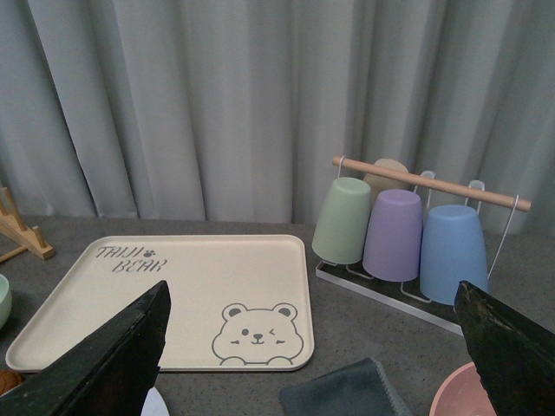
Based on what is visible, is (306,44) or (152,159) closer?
(306,44)

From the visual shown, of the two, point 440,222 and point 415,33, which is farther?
point 415,33

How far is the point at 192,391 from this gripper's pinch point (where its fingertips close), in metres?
0.35

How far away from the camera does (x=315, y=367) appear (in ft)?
1.33

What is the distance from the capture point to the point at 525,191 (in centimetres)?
61.0

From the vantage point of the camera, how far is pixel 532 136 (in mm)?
574

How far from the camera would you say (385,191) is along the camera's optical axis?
1.471 feet

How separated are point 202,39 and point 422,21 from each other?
33.3cm

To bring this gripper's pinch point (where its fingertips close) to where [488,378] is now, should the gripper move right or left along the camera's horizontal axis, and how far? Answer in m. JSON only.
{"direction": "right", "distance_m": 0.045}

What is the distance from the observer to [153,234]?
658 millimetres

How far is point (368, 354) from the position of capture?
1.376 feet

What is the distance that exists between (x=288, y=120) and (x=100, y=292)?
40.6 centimetres

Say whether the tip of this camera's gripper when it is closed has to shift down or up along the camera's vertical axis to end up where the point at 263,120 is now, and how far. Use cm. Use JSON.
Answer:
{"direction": "up", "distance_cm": 17.6}

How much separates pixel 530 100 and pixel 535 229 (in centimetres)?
24.8

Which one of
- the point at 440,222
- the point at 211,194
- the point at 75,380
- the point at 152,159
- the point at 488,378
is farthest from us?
the point at 211,194

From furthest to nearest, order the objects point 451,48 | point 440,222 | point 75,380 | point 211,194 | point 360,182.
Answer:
point 211,194 → point 451,48 → point 360,182 → point 440,222 → point 75,380

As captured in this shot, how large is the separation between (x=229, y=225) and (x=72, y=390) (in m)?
0.62

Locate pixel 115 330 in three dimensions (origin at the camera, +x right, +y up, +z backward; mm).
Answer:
(-36, -27, -77)

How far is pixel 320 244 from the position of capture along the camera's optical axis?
490mm

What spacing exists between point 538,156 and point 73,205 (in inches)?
34.48

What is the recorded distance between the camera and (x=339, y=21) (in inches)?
19.95

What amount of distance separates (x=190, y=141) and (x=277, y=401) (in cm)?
44.1

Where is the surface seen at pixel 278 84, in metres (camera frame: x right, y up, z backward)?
(0.001, 0.206, -0.556)

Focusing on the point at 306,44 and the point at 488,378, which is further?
the point at 306,44

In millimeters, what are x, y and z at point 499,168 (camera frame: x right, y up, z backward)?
(407, 80, -628)

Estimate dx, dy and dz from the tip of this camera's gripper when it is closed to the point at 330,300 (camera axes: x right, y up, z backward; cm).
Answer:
(6.8, -10.5, -39.9)

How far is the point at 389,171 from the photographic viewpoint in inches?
18.43
